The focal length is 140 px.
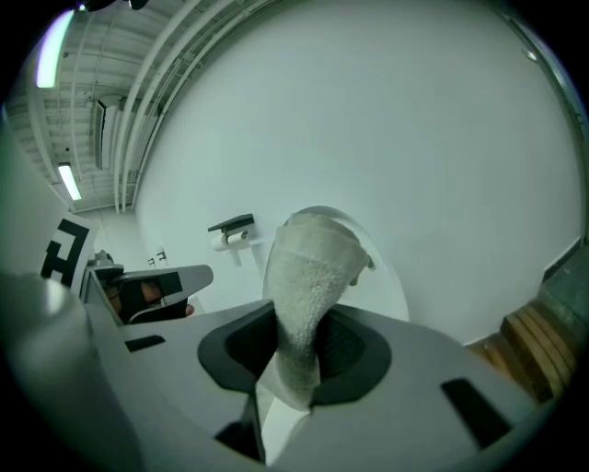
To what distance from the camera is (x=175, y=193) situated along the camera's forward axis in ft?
3.26

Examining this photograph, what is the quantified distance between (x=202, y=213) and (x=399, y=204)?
1.10 m

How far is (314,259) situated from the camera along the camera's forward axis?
0.247 ft

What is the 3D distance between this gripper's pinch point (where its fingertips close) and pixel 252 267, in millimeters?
616

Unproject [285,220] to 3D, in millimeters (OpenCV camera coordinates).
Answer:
(-44, -55, 606)

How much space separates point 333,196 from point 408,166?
28.5 centimetres

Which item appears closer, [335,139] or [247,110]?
[335,139]

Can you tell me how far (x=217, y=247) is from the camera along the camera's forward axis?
0.68 metres

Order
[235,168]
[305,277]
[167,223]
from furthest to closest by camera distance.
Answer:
[167,223], [235,168], [305,277]

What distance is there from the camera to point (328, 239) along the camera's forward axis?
7.6cm

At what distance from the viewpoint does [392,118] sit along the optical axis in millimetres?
345

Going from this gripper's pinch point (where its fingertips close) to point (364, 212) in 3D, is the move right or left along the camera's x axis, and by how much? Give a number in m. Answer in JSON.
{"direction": "right", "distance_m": 0.251}

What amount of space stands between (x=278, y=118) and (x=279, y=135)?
0.09 meters

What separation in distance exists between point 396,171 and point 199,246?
50.20 inches

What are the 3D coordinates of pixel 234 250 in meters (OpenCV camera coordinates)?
(-0.370, 0.102, 0.794)

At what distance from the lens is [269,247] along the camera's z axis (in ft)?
2.22

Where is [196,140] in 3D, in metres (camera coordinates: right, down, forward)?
(-0.712, -0.664, 0.765)

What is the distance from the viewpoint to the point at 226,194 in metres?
0.72

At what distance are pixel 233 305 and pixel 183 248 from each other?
735mm

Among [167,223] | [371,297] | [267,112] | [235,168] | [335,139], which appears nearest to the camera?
[371,297]

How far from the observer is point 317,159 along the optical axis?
1.614 feet

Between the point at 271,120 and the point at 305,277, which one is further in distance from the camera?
the point at 271,120

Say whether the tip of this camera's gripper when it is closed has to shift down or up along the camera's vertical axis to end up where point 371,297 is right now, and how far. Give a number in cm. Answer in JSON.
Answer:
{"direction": "down", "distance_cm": 12.8}

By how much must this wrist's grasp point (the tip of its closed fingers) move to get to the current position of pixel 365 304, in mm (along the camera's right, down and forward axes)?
(209, 153, 247)

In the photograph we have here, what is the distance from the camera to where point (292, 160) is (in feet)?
1.75

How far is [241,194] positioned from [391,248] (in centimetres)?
71.2

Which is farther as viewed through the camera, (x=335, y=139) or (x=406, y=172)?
(x=335, y=139)
